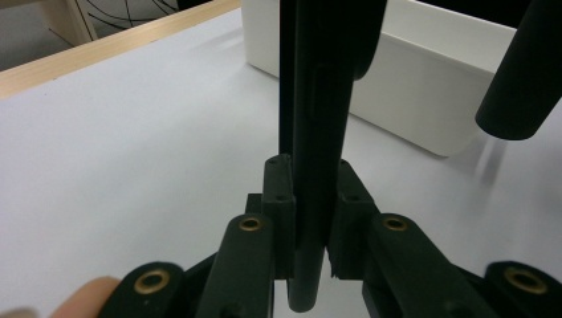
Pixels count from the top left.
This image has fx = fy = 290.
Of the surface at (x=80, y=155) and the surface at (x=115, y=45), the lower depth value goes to the surface at (x=80, y=155).
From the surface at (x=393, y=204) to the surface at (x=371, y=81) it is 114 millimeters.
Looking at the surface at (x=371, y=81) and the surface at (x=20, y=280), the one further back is the surface at (x=371, y=81).
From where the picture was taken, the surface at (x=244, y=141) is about 276 millimeters away.
